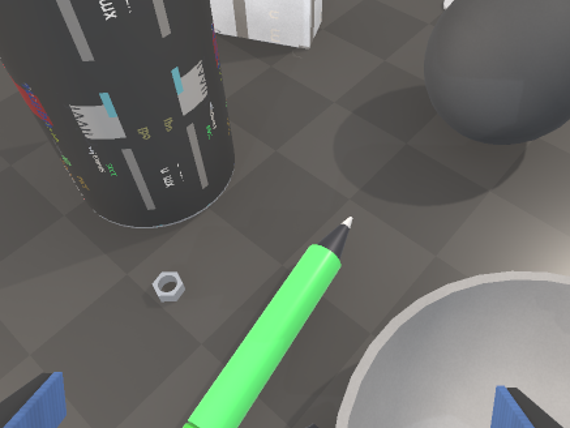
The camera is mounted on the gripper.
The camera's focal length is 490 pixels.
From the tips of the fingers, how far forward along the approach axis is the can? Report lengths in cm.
3.1

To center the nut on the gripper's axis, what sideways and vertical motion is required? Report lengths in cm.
left 4.5; up 0.4

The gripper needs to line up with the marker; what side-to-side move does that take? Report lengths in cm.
left 0.8

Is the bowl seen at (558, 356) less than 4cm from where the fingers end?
No

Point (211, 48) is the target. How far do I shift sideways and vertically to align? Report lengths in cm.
left 2.4; up 8.4

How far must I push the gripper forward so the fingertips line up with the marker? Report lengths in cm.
3.6

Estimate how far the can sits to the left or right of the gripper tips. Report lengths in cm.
left 4.5

